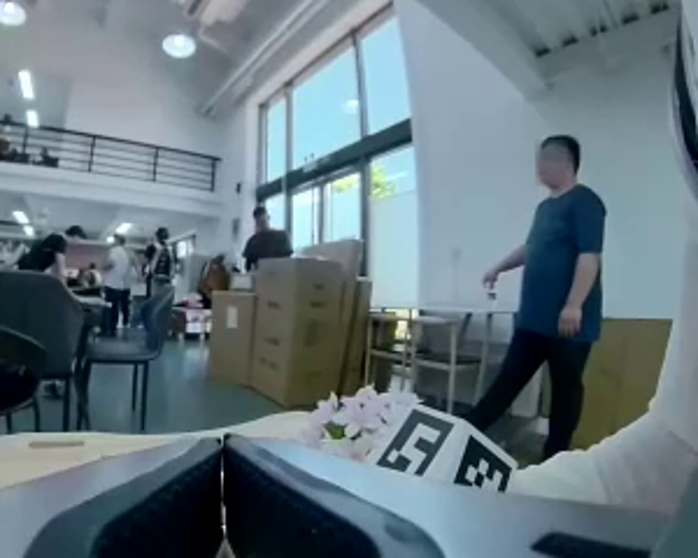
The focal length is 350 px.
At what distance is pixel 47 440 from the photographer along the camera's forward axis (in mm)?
508

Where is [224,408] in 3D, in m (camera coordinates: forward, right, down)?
(2.267, -0.812, 0.918)

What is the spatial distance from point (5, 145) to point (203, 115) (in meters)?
3.467

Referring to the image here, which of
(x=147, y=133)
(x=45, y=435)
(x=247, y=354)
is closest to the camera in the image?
(x=45, y=435)

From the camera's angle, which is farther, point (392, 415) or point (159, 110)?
point (159, 110)

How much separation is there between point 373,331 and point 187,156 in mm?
4338

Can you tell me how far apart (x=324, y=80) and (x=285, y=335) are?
4206 mm

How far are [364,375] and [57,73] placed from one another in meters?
6.182

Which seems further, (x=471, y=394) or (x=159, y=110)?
(x=159, y=110)

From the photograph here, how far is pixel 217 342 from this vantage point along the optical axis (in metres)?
2.869

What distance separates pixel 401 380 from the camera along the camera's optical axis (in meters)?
3.420

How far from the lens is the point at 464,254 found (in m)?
3.398

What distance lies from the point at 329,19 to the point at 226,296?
4062mm

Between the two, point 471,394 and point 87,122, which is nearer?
point 471,394

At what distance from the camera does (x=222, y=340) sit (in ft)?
9.397

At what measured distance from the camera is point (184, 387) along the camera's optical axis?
2.544 meters

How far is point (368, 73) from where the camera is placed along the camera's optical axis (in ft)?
14.749

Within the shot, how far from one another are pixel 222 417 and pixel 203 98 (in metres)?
5.612

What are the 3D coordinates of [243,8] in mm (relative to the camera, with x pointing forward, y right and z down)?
(4131, -1202, -3907)

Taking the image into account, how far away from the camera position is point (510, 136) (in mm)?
3049

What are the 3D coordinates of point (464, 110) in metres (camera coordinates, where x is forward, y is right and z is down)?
(3.335, 1.171, -1.561)

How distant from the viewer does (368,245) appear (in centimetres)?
450.8

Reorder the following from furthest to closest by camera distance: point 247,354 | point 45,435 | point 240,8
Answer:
1. point 240,8
2. point 247,354
3. point 45,435
